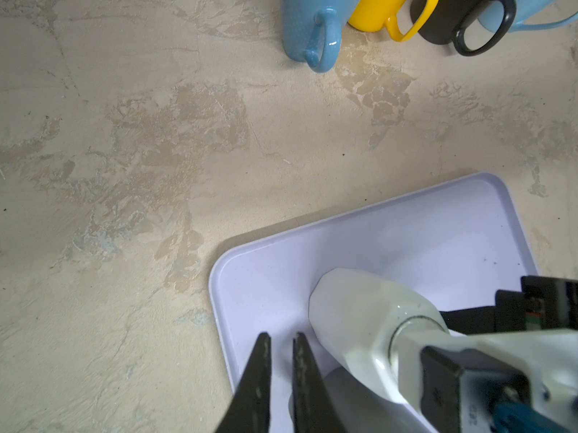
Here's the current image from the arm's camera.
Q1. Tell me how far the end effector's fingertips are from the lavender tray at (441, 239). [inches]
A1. 10.7

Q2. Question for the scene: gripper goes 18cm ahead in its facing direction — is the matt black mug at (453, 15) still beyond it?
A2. yep

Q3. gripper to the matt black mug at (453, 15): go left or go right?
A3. right

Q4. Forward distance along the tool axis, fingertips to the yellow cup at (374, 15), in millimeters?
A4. 288

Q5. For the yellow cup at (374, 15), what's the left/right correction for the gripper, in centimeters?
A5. right 10.4

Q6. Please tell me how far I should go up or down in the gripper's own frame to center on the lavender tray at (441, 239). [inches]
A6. down 2.9

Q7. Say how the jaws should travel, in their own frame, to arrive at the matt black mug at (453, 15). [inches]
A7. right 8.2, up 6.1, forward 12.1

